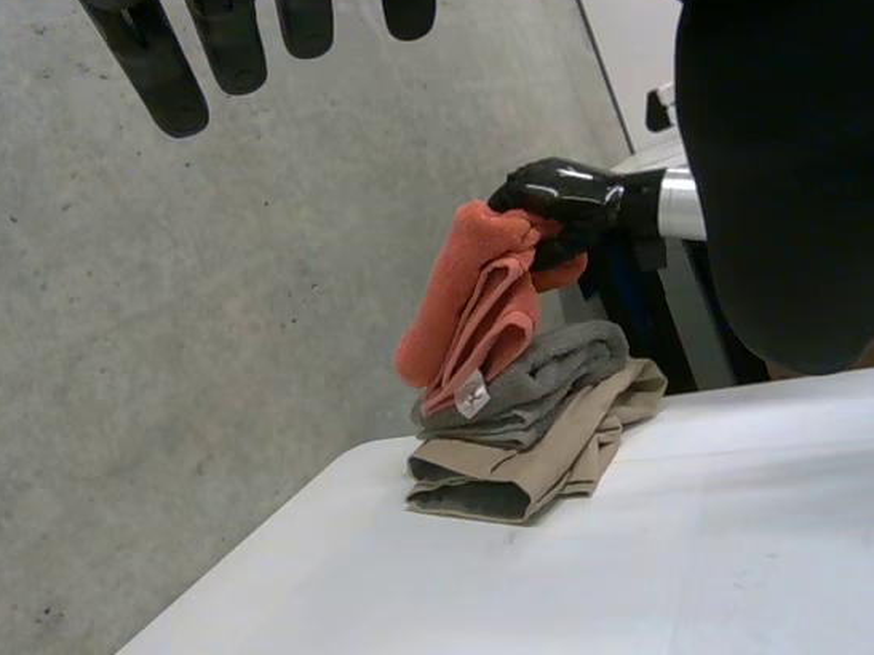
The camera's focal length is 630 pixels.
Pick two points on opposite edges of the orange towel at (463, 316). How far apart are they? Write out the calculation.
Physical size ~ 20.6 cm
Edge pixels: (412, 385), (537, 218)
Size in pixels = sqrt((537 - 412)**2 + (385 - 218)**2) = 209 px
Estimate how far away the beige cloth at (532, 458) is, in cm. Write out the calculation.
Physical size ~ 27.5 cm
Edge pixels: (411, 507), (659, 408)
Size in pixels = sqrt((659 - 411)**2 + (507 - 408)**2) = 267 px
Depth = focal length * physical size / size in pixels = 630 * 27.5 / 267 = 64.9 cm
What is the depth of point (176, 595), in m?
0.689
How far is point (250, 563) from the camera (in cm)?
69.7
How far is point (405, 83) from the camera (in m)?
1.342
